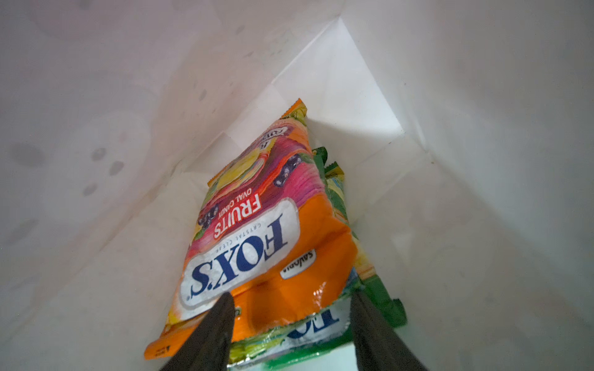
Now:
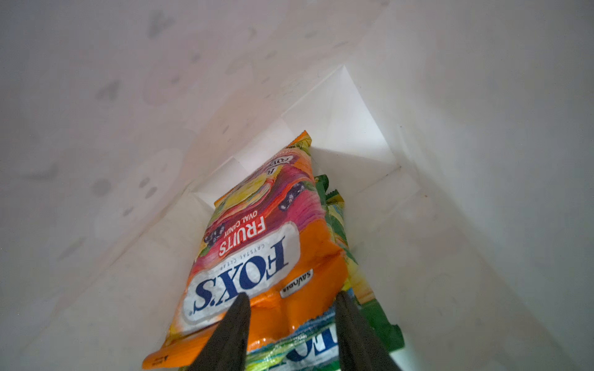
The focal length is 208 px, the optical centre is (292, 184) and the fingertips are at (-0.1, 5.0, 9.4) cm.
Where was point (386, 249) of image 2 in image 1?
[388, 221]
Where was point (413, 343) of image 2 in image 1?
[415, 318]
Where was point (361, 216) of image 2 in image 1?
[362, 188]
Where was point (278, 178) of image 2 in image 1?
[272, 152]
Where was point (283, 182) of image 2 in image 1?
[277, 156]
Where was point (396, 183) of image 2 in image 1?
[400, 150]
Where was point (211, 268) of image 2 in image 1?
[207, 251]
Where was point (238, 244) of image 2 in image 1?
[233, 224]
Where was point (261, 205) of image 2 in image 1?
[255, 182]
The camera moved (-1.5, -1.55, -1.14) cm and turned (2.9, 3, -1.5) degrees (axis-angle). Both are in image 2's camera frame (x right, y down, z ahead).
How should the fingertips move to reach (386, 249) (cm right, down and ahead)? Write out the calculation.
Same point in image 1: (388, 221)
Lens distortion: small, but non-square pixels can throw off triangulation
Depth ≈ 19.7 cm
Right of the camera ≈ 8.9 cm
Down from the camera ≈ 5.8 cm
From the fingertips = (right, down, depth) - fingertips = (8.9, 5.8, 19.7) - (-0.1, 5.0, 9.4) = (9.0, 0.8, 10.3) cm
Between the fingers? no
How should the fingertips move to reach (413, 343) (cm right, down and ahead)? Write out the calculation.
Same point in image 1: (415, 318)
Lens distortion: small
With the camera's turn undone = (415, 318) rotated by (-2.9, -3, 1.5) degrees = (401, 332)
Shift in x = 401 - 413 = -12 px
Pixels from centre = 401 - 292 = 109 px
Depth = (focal length * move right - pixels from centre * move ahead) / shift = (208 * (-1.5) - 109 * (-1.14)) / (-12) = (-312 - (-124.26)) / (-12) = -187.74 / (-12) = 15.6 cm
Right of the camera ≈ 9.1 cm
Down from the camera ≈ 11.2 cm
From the fingertips = (right, down, depth) - fingertips = (9.1, 11.2, 15.6) - (-0.1, 5.0, 9.4) = (9.2, 6.2, 6.2) cm
Between the fingers? no
